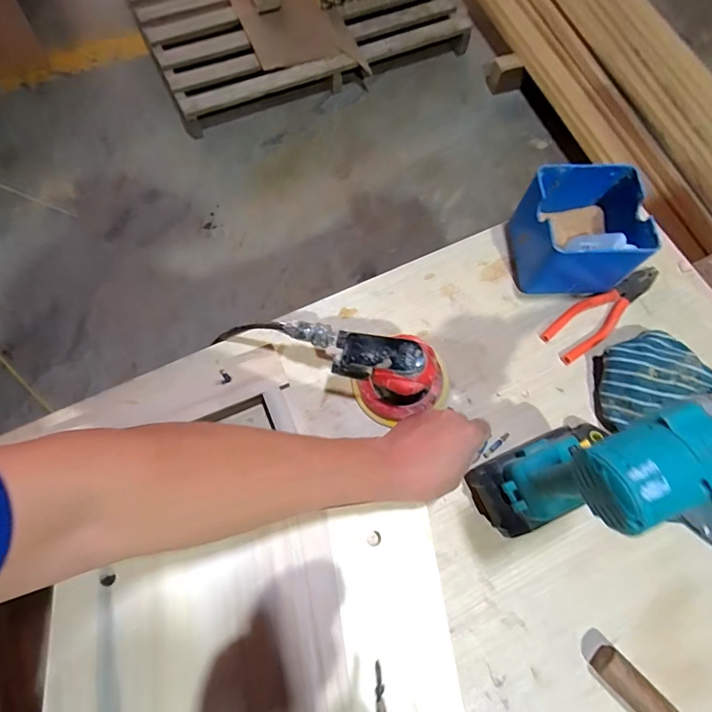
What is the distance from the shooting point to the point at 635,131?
1410 mm

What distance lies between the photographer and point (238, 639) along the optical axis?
0.386 meters

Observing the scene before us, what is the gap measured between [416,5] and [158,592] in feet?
7.013

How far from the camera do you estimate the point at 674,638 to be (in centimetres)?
43.3

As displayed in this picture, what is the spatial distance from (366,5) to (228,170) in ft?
3.196

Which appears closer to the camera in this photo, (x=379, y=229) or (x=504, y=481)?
(x=504, y=481)

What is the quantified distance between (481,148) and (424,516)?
5.262 feet

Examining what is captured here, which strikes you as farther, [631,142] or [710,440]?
[631,142]

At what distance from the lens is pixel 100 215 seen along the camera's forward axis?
4.717 ft

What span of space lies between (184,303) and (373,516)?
3.756 ft

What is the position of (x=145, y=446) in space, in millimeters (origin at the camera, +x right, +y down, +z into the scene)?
(-127, 55, 257)

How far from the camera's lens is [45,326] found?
50.72 inches

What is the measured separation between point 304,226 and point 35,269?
86.1 cm

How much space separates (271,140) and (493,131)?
87.4cm

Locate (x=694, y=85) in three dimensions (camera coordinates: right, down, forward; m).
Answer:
(1.228, -0.982, 1.541)

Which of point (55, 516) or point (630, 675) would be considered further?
point (630, 675)

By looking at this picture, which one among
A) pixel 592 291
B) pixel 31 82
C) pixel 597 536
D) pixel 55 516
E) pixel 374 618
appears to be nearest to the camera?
pixel 55 516

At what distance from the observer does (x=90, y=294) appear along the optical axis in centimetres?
131.2

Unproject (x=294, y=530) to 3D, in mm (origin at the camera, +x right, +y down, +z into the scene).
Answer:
(-61, 171, 417)

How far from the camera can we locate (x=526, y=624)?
1.439 feet

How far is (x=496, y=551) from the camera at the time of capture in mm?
459

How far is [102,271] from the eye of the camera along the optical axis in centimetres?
134.3

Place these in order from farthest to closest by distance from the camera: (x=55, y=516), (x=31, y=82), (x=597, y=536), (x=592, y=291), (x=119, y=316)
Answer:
(x=31, y=82)
(x=119, y=316)
(x=592, y=291)
(x=597, y=536)
(x=55, y=516)
